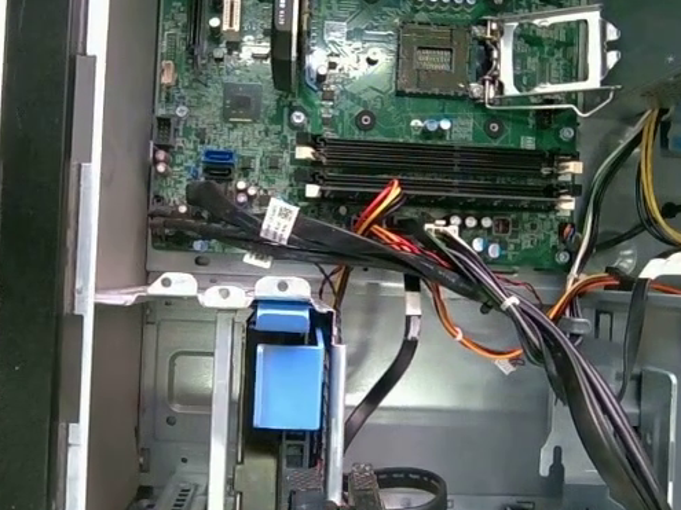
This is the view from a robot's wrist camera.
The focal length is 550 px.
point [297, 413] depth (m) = 0.170
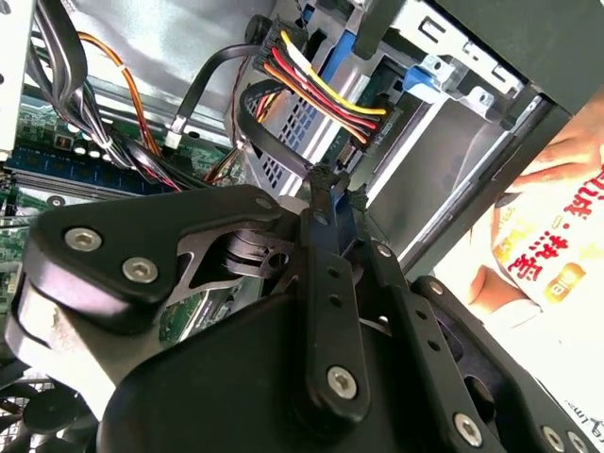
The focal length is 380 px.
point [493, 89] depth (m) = 0.175
